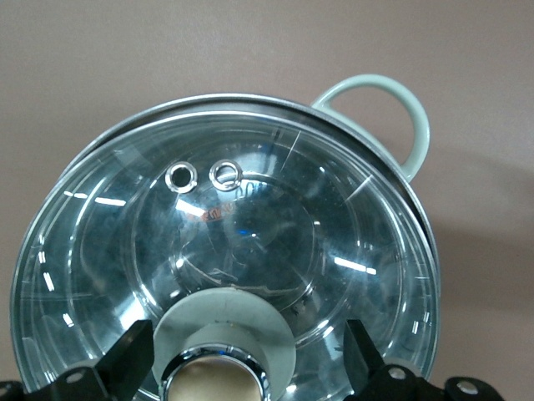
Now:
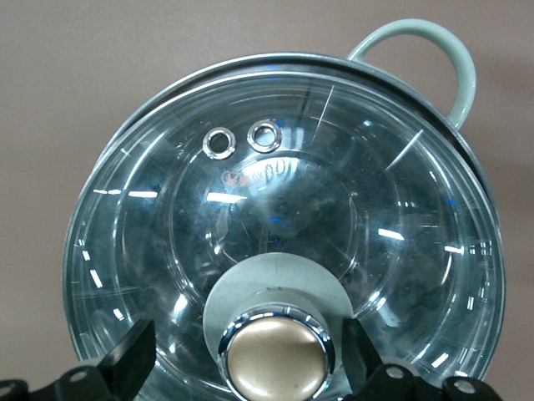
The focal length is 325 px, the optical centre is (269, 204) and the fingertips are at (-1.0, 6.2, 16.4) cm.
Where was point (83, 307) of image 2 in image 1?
[30, 310]
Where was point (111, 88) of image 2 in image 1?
[84, 90]
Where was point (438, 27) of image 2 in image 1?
[400, 86]
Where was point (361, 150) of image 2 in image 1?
[327, 181]
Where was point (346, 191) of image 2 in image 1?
[309, 219]
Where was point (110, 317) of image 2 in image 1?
[58, 323]
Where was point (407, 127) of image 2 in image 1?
[362, 176]
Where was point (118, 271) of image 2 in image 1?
[72, 277]
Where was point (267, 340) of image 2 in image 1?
[207, 378]
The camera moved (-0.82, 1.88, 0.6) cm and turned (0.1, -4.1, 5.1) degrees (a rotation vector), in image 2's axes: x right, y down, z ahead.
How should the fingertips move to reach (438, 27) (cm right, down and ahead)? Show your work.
Same point in image 1: (400, 86)
Lens distortion: small
Corrected for the turn = (400, 86) rotated by (-0.1, 4.1, -5.1) degrees = (416, 70)
Disparity in y = 70 - 27 = 43 px
Pixels from centre = 70 - 204 = -134 px
Depth = (focal length × move down - pixels from centre × move ahead) / disparity = (325 × 1.88 - (-134) × 0.6) / 43 = (611 - (-80.4)) / 43 = 691.4 / 43 = 16.1 cm
Right of the camera = (x - centre x) × depth / focal length = (438 - 269) × 16.1 / 325 = 8.4 cm
Down from the camera = (y - centre y) × depth / focal length = (27 - 204) × 16.1 / 325 = -8.8 cm
From the fingertips = (right, down, depth) - fingertips = (8.4, -8.8, 16.1) - (-1.0, 6.2, 16.4) = (9.4, -15.0, -0.3) cm
If I closed now, would that point be between the fingertips? no
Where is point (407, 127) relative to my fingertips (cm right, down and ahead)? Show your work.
Same point in image 1: (362, 176)
Lens distortion: small
Corrected for the turn = (362, 176) rotated by (-0.1, 4.1, -5.1) degrees = (385, 167)
Disparity in y = 167 - 127 = 40 px
Pixels from centre = 167 - 204 = -37 px
Depth = (focal length × move down - pixels from centre × move ahead) / disparity = (325 × 1.88 - (-37) × 0.6) / 40 = (611 - (-22.2)) / 40 = 633.2 / 40 = 15.8 cm
Right of the camera = (x - centre x) × depth / focal length = (407 - 269) × 15.8 / 325 = 6.7 cm
Down from the camera = (y - centre y) × depth / focal length = (127 - 204) × 15.8 / 325 = -3.7 cm
From the fingertips = (right, down, depth) - fingertips = (6.7, -3.7, 15.8) - (-1.0, 6.2, 16.4) = (7.7, -9.9, -0.6) cm
If I closed now, would that point be between the fingertips? no
